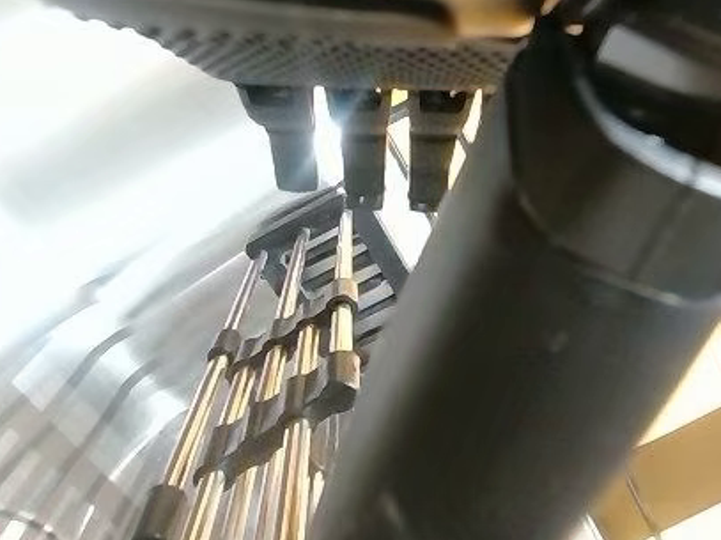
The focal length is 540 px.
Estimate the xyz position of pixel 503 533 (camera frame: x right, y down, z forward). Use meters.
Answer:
(0.017, 0.032, 0.063)

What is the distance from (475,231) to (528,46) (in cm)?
1.9

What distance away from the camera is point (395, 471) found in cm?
6.7

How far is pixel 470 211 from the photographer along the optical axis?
0.054m

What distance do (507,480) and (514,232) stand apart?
29 mm

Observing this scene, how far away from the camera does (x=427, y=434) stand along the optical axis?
0.062m

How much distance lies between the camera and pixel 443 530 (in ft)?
0.215

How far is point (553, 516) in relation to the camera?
0.062 m

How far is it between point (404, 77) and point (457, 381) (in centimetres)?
4.5

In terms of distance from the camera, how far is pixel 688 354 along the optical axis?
5.1cm

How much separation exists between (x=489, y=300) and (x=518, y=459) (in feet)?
0.062

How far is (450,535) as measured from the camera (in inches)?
2.57

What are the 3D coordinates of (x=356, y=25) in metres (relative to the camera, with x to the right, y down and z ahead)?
(0.000, -0.027, 0.060)

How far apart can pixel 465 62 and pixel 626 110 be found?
2.7 centimetres

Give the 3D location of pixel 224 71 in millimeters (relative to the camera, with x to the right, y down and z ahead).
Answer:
(-20, -29, 81)

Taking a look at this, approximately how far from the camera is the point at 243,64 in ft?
0.254

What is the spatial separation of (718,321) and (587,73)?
0.091 feet

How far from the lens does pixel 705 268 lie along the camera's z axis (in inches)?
1.81
